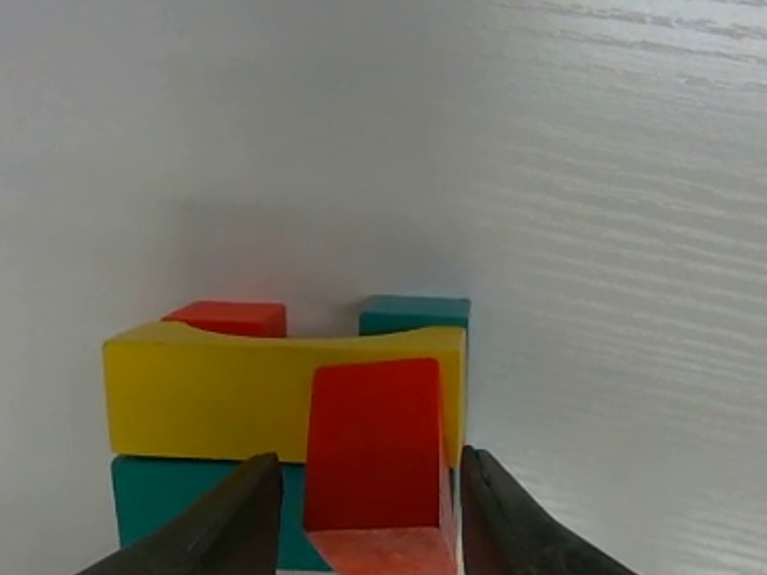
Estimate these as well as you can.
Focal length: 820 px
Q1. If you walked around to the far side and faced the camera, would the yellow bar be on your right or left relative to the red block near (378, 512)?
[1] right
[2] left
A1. 1

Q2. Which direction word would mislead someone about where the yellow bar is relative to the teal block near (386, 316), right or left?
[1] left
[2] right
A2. 2

